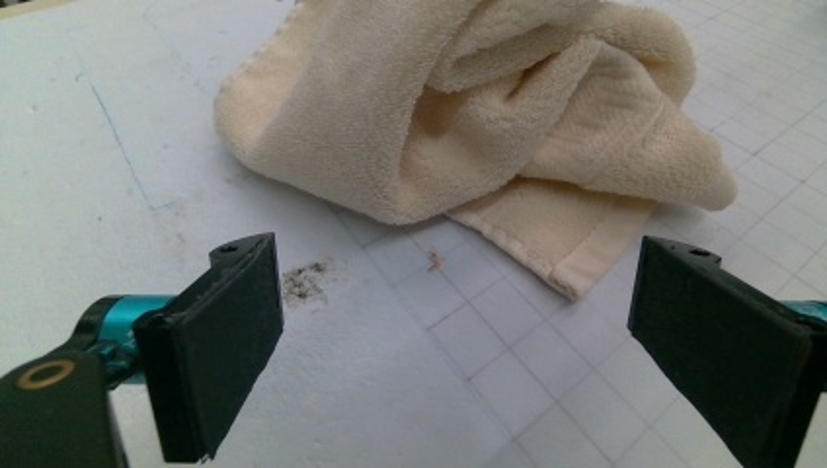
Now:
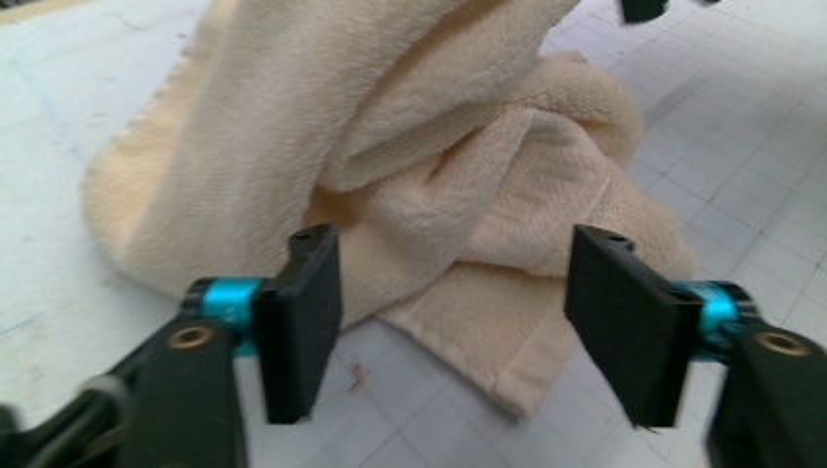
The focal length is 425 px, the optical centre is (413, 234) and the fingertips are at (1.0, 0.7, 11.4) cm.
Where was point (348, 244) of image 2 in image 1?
[438, 146]
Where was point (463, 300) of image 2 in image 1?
[526, 208]
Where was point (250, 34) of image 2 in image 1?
out of view
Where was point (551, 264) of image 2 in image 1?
[605, 177]
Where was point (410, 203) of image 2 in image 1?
[495, 109]
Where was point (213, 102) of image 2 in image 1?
[349, 17]
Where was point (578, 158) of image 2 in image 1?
[636, 89]
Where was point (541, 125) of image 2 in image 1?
[606, 58]
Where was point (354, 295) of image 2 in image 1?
[439, 188]
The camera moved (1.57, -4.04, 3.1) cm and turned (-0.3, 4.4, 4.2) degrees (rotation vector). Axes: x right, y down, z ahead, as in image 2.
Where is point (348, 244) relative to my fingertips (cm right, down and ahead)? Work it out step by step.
In image 1: (438, 146)
Lens distortion: small
Without the rotation = (438, 146) rotated by (0.3, -4.4, -4.2) degrees = (399, 143)
Disparity in y = 143 - 244 = -101 px
Pixels from centre = 143 - 234 = -91 px
Depth = (focal length * move down - pixels from centre * move ahead) / disparity = (425 * (-4.04) - (-91) * 3.1) / (-101) = (-1717 - (-282.1)) / (-101) = -1434.9 / (-101) = 14.2 cm
Right of the camera = (x - centre x) * depth / focal length = (348 - 413) * 14.2 / 425 = -2.2 cm
Down from the camera = (y - centre y) * depth / focal length = (244 - 234) * 14.2 / 425 = 0.3 cm
From the fingertips = (right, down, depth) - fingertips = (-2.2, 0.3, 14.2) - (1.0, 0.7, 11.4) = (-3.2, -0.4, 2.8) cm
If I closed now, would that point be between the fingertips? no
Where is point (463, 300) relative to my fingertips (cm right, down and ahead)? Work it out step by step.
In image 1: (526, 208)
Lens distortion: small
Without the rotation = (526, 208) rotated by (0.3, -4.4, -4.2) degrees = (490, 199)
Disparity in y = 199 - 300 = -101 px
Pixels from centre = 199 - 234 = -35 px
Depth = (focal length * move down - pixels from centre * move ahead) / disparity = (425 * (-4.04) - (-35) * 3.1) / (-101) = (-1717 - (-108.5)) / (-101) = -1608.5 / (-101) = 15.9 cm
Right of the camera = (x - centre x) * depth / focal length = (463 - 413) * 15.9 / 425 = 1.9 cm
Down from the camera = (y - centre y) * depth / focal length = (300 - 234) * 15.9 / 425 = 2.5 cm
From the fingertips = (right, down, depth) - fingertips = (1.9, 2.5, 15.9) - (1.0, 0.7, 11.4) = (0.9, 1.8, 4.5) cm
If I closed now, would that point be between the fingertips? no
